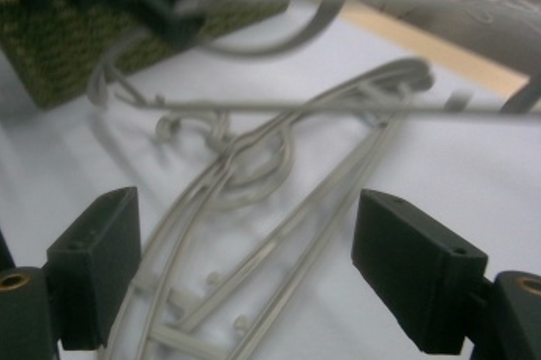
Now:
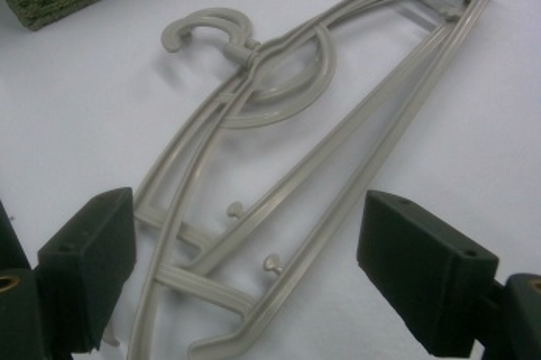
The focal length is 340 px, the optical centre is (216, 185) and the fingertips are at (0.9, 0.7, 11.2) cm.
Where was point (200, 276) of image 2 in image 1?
[184, 334]
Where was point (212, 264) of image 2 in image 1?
[194, 323]
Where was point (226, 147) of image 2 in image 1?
[207, 224]
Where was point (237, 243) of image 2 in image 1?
[215, 305]
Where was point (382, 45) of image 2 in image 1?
[331, 141]
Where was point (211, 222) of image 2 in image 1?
[194, 287]
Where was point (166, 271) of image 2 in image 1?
[157, 330]
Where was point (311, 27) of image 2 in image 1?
[278, 123]
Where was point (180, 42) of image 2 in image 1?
[169, 130]
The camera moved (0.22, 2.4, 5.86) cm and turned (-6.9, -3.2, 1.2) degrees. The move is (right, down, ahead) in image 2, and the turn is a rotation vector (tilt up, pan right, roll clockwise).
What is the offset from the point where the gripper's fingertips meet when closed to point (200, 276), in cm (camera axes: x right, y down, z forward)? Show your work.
Match in image 1: (184, 334)
Lens distortion: small, but there's too little parallax to triangulate reliably
Depth by eye ≈ 18.1 cm
Right of the camera = (x - centre x) · depth / focal length = (200 - 216) · 18.1 / 340 = -0.9 cm
Down from the camera = (y - centre y) · depth / focal length = (276 - 185) · 18.1 / 340 = 4.8 cm
Offset = (right, down, depth) - fingertips = (-0.9, 4.8, 18.1) - (0.9, 0.7, 11.2) = (-1.8, 4.1, 6.9) cm
Between the fingers? no
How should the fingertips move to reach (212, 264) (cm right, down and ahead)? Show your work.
Match in image 1: (194, 323)
Lens distortion: small, but there's too little parallax to triangulate reliably
Depth by eye ≈ 18.8 cm
Right of the camera = (x - centre x) · depth / focal length = (212 - 216) · 18.8 / 340 = -0.2 cm
Down from the camera = (y - centre y) · depth / focal length = (264 - 185) · 18.8 / 340 = 4.4 cm
Offset = (right, down, depth) - fingertips = (-0.2, 4.4, 18.8) - (0.9, 0.7, 11.2) = (-1.1, 3.7, 7.6) cm
Between the fingers? no
